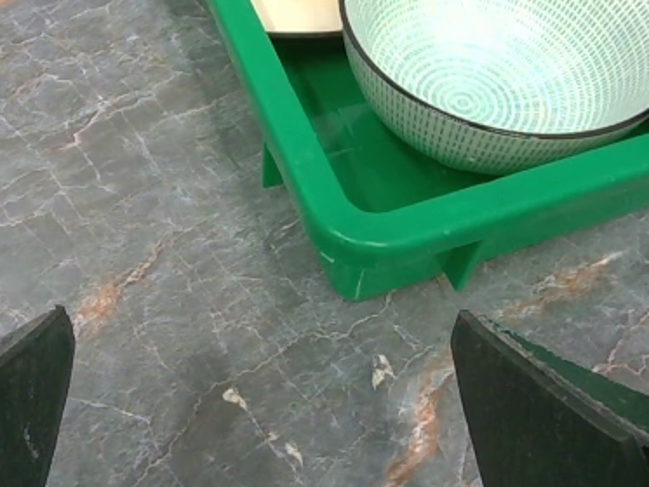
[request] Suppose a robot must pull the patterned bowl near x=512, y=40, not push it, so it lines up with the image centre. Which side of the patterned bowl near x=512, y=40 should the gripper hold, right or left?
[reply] Left
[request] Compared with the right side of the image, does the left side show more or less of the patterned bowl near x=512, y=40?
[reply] Less
